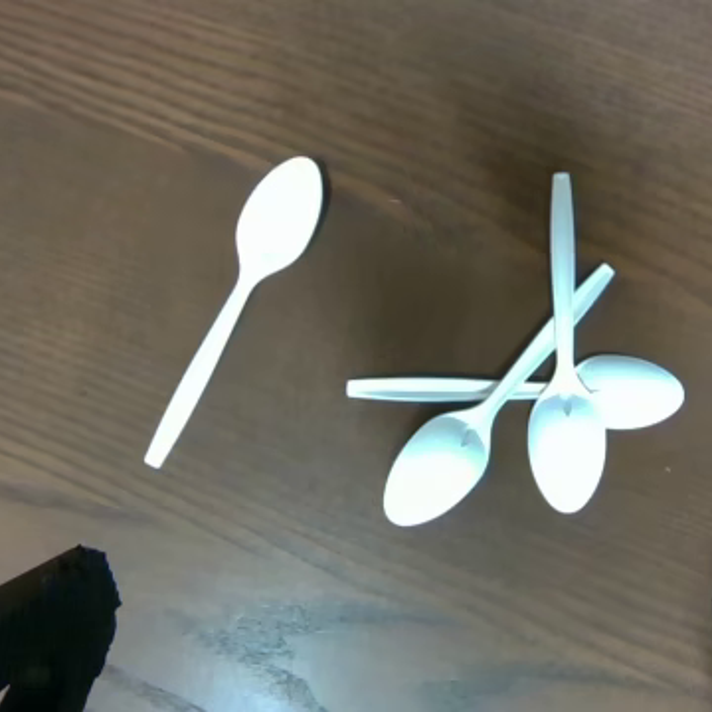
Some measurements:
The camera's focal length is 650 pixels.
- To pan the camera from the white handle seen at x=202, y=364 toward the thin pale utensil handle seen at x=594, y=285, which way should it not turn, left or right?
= left
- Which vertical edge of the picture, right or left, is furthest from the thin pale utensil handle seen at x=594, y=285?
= left
